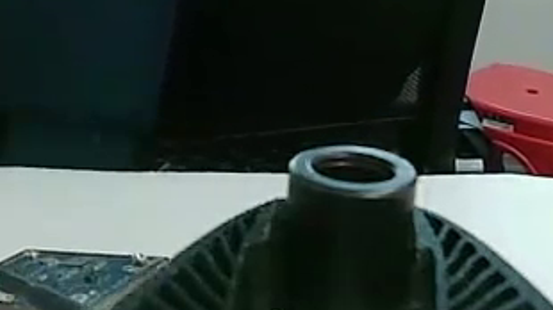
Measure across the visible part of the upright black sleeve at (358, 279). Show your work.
True span ≈ 2.2 cm
Opposite edges: (277, 279), (411, 279)
Apparent span = 411 − 277 = 134 px
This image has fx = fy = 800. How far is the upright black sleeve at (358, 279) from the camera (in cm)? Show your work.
Distance from the camera = focal length × true span / apparent span = 800 × 2.2 / 134 = 13.1 cm
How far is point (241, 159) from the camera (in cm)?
81.4
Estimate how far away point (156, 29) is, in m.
0.656
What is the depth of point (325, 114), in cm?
84.0
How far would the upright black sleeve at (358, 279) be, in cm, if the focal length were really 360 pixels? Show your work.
Distance from the camera = focal length × true span / apparent span = 360 × 2.2 / 134 = 5.9 cm
